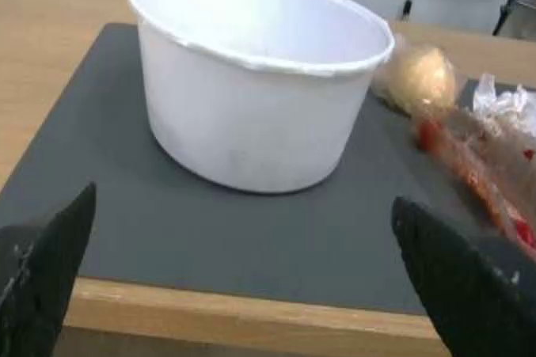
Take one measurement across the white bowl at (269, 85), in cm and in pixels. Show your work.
Actual size ≈ 17.8 cm
Opposite edges: (139, 35), (354, 118)
Size in pixels = √((354 − 139)² + (118 − 35)²) = 230 px
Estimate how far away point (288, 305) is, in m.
0.244
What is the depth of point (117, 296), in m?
0.235
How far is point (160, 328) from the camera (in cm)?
24.3
